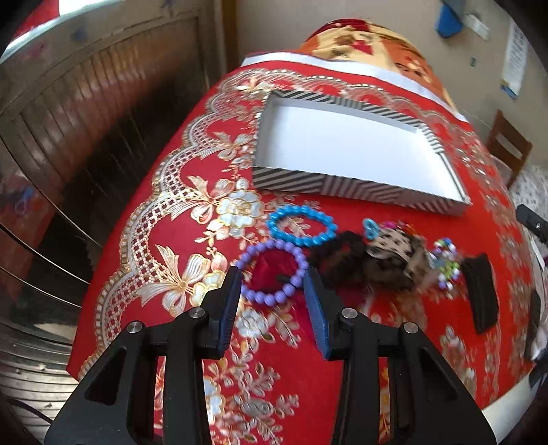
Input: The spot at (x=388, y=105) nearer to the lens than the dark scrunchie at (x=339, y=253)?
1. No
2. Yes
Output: 1.
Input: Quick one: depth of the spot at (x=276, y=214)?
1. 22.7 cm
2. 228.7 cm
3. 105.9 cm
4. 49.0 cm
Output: 1.
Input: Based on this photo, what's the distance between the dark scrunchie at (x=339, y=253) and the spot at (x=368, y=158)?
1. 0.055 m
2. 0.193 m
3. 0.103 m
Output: 2.
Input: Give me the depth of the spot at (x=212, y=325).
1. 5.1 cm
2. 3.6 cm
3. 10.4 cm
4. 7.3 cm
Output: 4.
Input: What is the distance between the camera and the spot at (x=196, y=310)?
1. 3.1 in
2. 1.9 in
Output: 1.
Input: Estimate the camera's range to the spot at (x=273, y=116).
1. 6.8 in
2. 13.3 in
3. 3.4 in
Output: 2.
